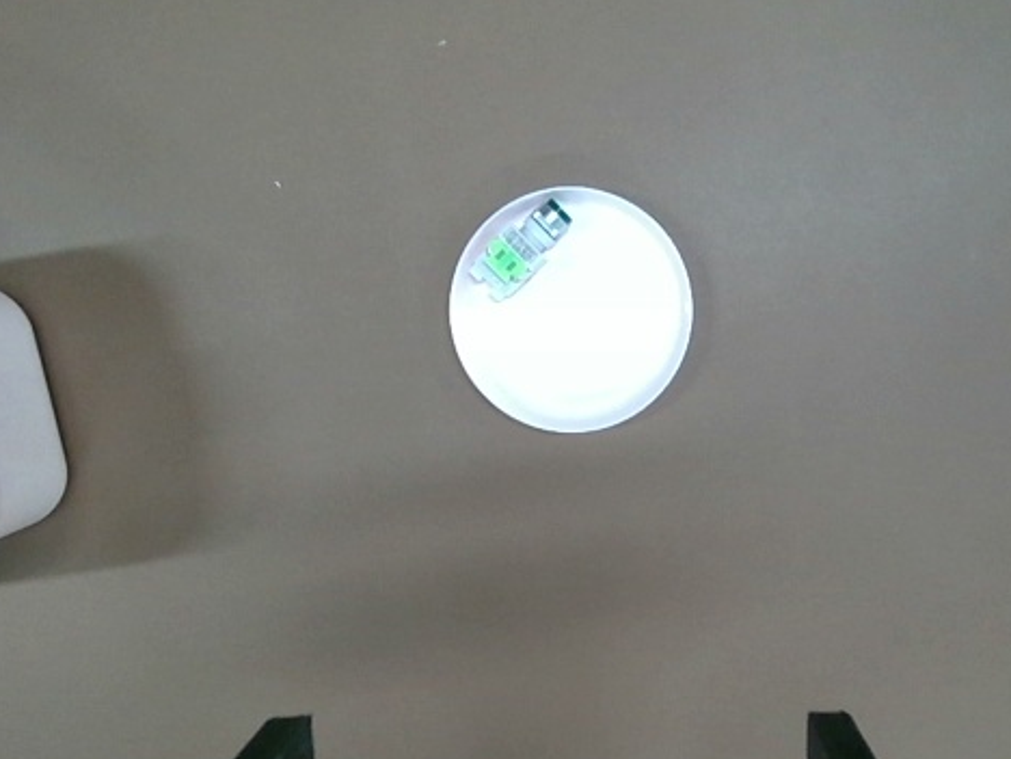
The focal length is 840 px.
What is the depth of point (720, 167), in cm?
63.4
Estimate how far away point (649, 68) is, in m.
0.627
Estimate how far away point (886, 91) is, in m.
0.622
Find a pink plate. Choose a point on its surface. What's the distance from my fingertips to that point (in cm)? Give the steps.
Where the fingertips would meet: pixel (561, 727), depth ~ 16.4 cm
Pink plate: pixel (592, 344), depth ~ 64.7 cm
Ahead = object depth - fingertip depth = 64.7 - 16.4 = 48.3 cm
Right of the fingertips ~ -0.7 cm
Down from the fingertips ~ -12.0 cm
Total distance = sqrt(ahead**2 + right**2 + down**2) = sqrt(48.3**2 + (-0.7)**2 + (-12.0)**2) = 49.8 cm
